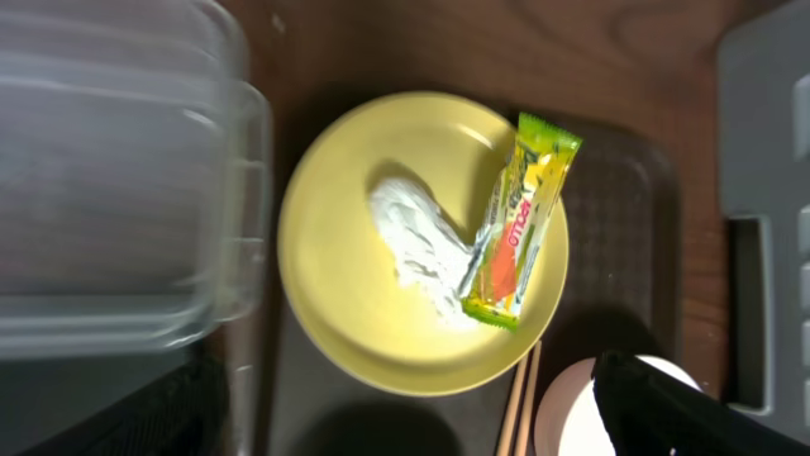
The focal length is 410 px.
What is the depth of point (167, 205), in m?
0.231
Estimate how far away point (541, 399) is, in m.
0.283
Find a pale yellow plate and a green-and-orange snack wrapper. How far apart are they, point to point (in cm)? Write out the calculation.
Pale yellow plate: pixel (425, 137), depth ≈ 26.8 cm
Green-and-orange snack wrapper: pixel (529, 181), depth ≈ 25.8 cm
Difference across the image ≈ 7.1 cm
Depth difference = 26.8 − 25.8 = 1.0 cm
Distance = √(difference across the image² + depth difference²) = √(7.1² + 1.0²) = 7.2 cm
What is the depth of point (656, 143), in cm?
32.8
